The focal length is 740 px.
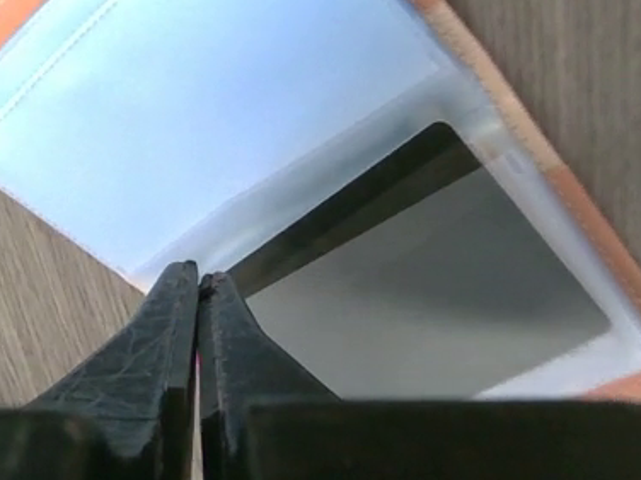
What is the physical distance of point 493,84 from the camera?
15.0 cm

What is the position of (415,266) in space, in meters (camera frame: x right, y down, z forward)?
(0.020, 0.006, 0.167)

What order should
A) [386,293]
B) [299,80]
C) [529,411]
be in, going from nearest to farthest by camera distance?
[529,411]
[299,80]
[386,293]

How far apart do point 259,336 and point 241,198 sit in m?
0.057

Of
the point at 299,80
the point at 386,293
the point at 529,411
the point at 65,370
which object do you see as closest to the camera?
the point at 529,411

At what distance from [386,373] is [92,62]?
0.102 metres

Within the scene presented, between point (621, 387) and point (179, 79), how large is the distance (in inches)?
4.67

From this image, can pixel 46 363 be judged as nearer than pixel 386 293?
No

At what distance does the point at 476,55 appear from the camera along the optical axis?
0.484 ft

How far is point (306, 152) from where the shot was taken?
151 millimetres

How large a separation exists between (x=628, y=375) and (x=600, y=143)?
54 mm

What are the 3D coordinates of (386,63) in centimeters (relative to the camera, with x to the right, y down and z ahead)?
(1.2, -3.3, 14.0)

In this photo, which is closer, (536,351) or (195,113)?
(195,113)

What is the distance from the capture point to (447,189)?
0.156m

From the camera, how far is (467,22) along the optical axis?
146mm

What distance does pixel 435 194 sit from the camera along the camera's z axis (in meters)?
0.157

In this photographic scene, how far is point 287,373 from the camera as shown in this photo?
0.092 m

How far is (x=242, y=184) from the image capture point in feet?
0.511

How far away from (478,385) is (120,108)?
10.5 cm

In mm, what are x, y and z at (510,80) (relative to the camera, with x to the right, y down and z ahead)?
(37, -31, 150)

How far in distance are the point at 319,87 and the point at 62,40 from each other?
51 millimetres

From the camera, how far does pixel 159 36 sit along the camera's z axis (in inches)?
5.38

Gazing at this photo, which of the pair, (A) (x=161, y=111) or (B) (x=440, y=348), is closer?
(A) (x=161, y=111)
